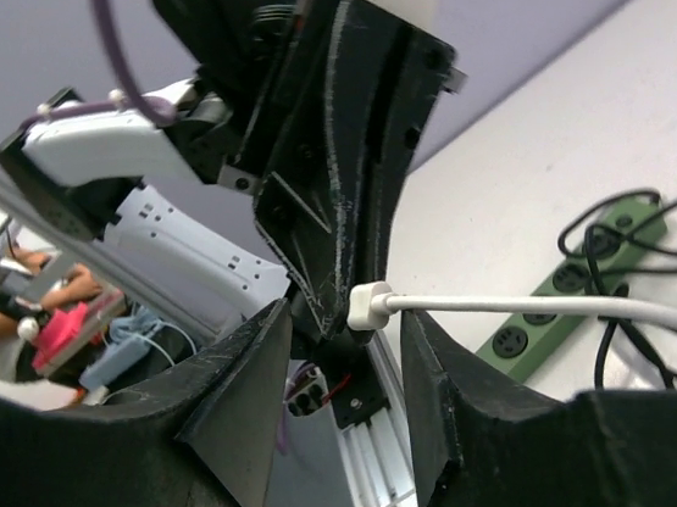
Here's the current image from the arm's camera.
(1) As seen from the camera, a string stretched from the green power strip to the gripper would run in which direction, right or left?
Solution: Left.
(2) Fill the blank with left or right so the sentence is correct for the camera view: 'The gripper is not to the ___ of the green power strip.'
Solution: Right.
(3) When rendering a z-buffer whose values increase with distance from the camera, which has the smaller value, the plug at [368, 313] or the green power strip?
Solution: The plug.
